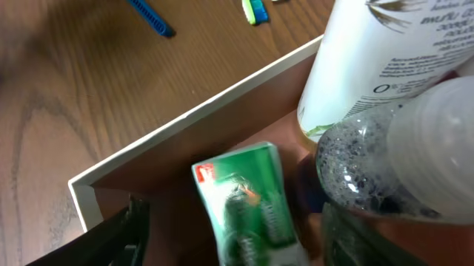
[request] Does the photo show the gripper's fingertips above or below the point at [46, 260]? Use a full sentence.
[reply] In the photo, the gripper's fingertips are above the point at [46, 260].
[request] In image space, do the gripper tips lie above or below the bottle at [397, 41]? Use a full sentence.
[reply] In the picture, the gripper tips are below the bottle at [397, 41].
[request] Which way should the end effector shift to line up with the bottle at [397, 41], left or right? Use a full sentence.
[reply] In the photo, the bottle at [397, 41] is found to the right of the gripper.
